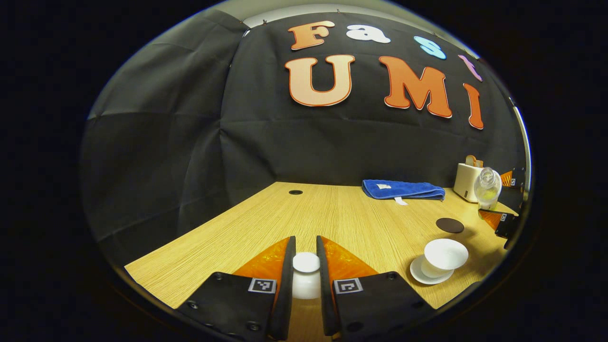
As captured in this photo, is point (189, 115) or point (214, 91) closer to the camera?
point (189, 115)

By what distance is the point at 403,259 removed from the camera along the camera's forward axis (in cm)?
18.9

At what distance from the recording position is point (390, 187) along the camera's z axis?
568 mm

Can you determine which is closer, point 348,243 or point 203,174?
point 348,243

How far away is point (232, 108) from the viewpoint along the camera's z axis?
1.980 ft

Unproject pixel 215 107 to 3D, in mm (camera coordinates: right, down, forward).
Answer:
(-397, -338, 540)

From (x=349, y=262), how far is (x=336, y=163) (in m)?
0.608

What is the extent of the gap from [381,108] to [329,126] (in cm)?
25.2

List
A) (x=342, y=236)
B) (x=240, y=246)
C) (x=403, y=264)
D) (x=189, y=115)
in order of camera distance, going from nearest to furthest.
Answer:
(x=403, y=264), (x=240, y=246), (x=342, y=236), (x=189, y=115)

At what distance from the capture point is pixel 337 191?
642 mm

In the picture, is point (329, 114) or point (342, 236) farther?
point (329, 114)

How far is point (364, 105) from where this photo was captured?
551 mm

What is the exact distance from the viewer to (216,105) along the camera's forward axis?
0.544 metres

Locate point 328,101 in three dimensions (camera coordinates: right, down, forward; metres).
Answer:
(0.108, -0.357, 0.591)

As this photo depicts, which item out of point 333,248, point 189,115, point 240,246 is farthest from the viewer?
point 189,115

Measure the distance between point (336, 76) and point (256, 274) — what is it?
75.1cm

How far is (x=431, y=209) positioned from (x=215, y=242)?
63.0cm

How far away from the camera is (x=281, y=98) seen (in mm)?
634

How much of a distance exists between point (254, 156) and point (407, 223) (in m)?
0.695

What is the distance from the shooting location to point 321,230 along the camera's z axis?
0.327 metres

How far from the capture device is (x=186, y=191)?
427mm

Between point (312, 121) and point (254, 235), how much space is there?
1.827ft

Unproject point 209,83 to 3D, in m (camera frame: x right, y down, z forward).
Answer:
(-0.414, -0.447, 0.456)
